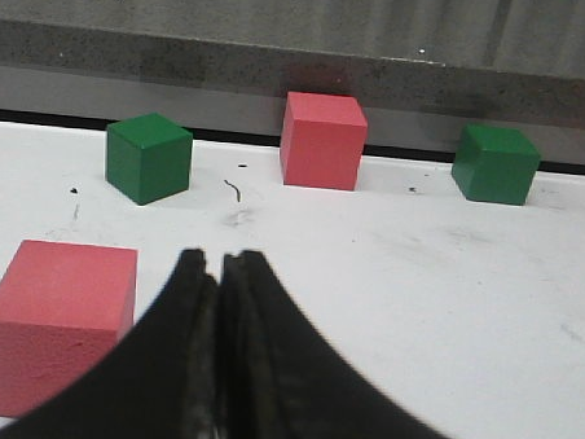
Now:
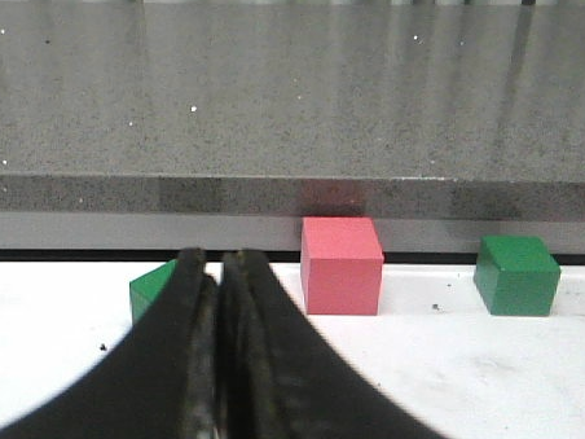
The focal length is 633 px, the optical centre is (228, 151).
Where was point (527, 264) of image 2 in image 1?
[508, 148]
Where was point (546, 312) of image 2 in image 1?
[521, 202]
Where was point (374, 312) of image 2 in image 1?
[352, 187]
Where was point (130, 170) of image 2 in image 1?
[115, 27]
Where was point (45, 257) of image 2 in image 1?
[18, 117]
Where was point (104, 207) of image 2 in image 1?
[84, 66]
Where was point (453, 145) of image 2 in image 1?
[443, 43]
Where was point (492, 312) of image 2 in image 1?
[468, 198]
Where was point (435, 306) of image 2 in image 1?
[412, 189]
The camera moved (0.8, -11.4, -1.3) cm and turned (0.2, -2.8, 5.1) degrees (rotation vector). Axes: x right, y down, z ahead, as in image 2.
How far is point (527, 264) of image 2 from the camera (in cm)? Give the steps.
In image 1: (508, 148)
Lens distortion: small
With the camera's turn undone = (508, 148) rotated by (-0.2, 2.8, -5.1) degrees = (544, 123)
Disparity in y = 123 - 264 = -141 px
Pixels from centre = 123 - 151 = -28 px
Depth = (focal length × move down - pixels from centre × move ahead) / disparity = (633 × (-11.4) - (-28) × (-1.3)) / (-141) = (-7216.2 - 36.4) / (-141) = -7252.6 / (-141) = 51.4 cm
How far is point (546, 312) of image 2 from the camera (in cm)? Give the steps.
In image 1: (521, 202)
Lens distortion: small
With the camera's turn undone = (521, 202) rotated by (-0.2, 2.8, -5.1) degrees = (563, 177)
Disparity in y = 177 - 312 = -135 px
Pixels from centre = 177 - 151 = 26 px
Depth = (focal length × move down - pixels from centre × move ahead) / disparity = (633 × (-11.4) - 26 × (-1.3)) / (-135) = (-7216.2 - (-33.8)) / (-135) = -7182.4 / (-135) = 53.2 cm
